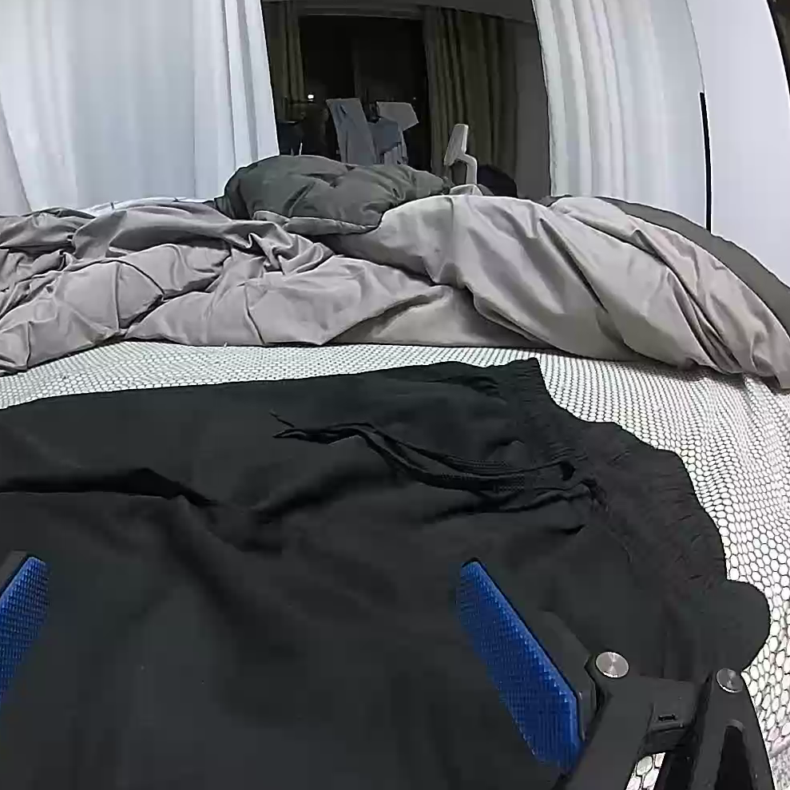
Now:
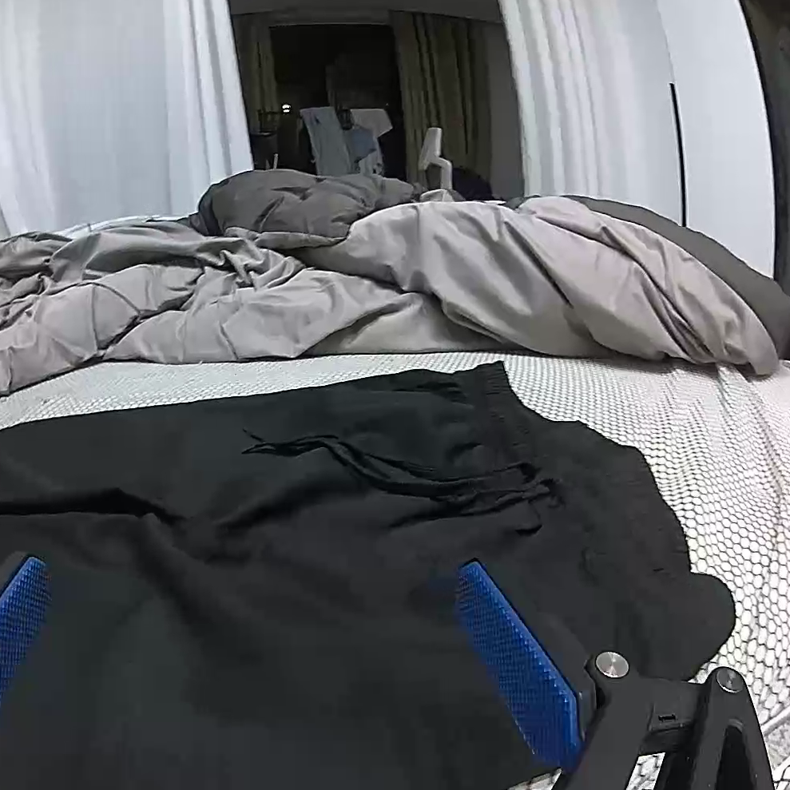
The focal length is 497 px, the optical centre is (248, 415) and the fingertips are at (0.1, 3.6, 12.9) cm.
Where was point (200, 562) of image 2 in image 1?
[234, 549]
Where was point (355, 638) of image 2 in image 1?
[395, 635]
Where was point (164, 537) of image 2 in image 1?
[197, 521]
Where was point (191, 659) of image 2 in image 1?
[220, 651]
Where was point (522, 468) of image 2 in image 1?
[561, 466]
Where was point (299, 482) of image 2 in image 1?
[333, 470]
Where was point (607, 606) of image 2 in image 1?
[653, 610]
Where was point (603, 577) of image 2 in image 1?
[645, 580]
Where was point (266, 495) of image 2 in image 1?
[299, 482]
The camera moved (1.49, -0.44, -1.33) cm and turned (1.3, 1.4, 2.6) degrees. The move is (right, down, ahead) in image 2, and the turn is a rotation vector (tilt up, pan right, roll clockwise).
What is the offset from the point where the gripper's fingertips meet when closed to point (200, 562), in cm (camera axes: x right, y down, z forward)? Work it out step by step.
In image 1: (234, 549)
Lens distortion: small
With the camera's turn undone = (234, 549) rotated by (-1.3, -1.4, -2.6) degrees = (228, 562)
Parallax in x = 228 − 200 = 28 px
Pixels from centre = 228 − 248 = -20 px
Depth = (focal length × move right − pixels from centre × move ahead) ÷ parallax = (497 × 1.49 − (-20) × (-1.33)) ÷ 28 = (740.53 − 26.6) ÷ 28 = 713.93 ÷ 28 = 25.5 cm
Right of the camera ≈ -2.6 cm
Down from the camera ≈ 7.8 cm
Offset = (right, down, depth) − fingertips = (-2.6, 7.8, 25.5) − (0.1, 3.6, 12.9) = (-2.7, 4.2, 12.6) cm
Would closing now pinch that exact spot? no
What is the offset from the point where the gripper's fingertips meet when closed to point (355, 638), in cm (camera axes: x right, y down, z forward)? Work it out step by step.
In image 1: (395, 635)
Lens distortion: too large to triangulate
Estimated depth ≈ 19.6 cm
Right of the camera ≈ 4.6 cm
Down from the camera ≈ 9.6 cm
Offset = (right, down, depth) − fingertips = (4.6, 9.6, 19.6) − (0.1, 3.6, 12.9) = (4.5, 6.0, 6.7) cm
Would closing now pinch that exact spot? no
